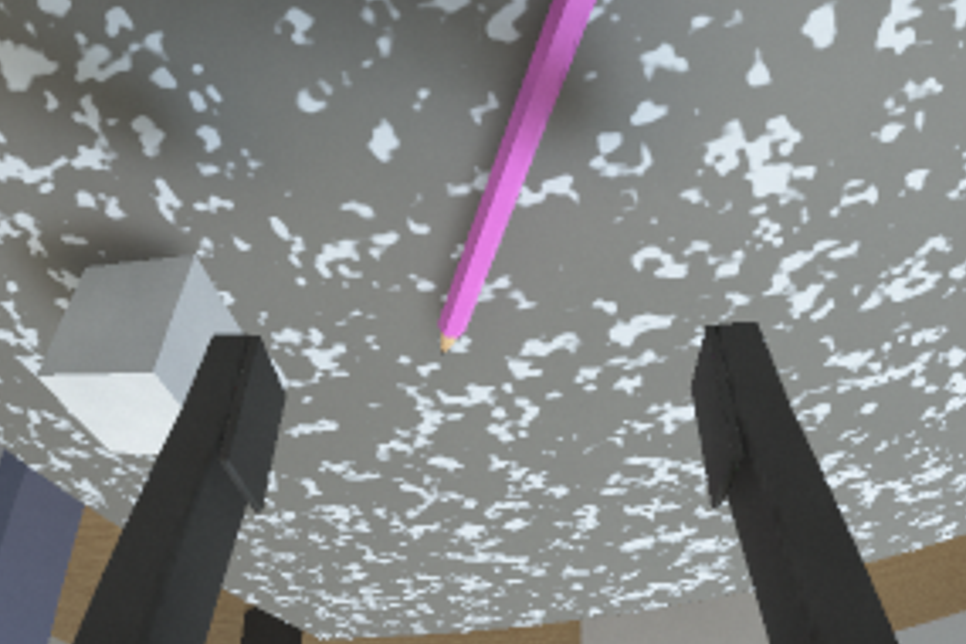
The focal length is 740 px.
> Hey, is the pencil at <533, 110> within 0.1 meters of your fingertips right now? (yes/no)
yes
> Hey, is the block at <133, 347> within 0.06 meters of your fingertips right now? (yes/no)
no
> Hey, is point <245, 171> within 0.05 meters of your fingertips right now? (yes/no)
no
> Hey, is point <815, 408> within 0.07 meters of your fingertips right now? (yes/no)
no
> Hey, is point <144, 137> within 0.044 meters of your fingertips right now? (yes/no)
no
